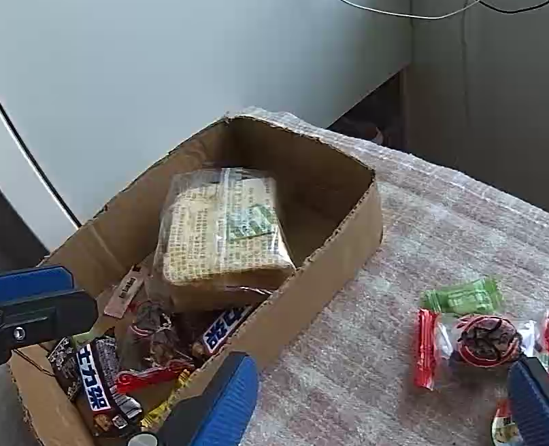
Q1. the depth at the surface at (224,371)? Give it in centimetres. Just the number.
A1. 10.7

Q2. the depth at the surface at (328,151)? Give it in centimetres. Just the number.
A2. 28.6

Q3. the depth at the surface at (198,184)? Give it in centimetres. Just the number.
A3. 29.8

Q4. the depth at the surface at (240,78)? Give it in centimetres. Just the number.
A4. 48.1

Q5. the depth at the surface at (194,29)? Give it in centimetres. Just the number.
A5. 40.9

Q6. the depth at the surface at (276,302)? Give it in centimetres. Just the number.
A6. 21.5

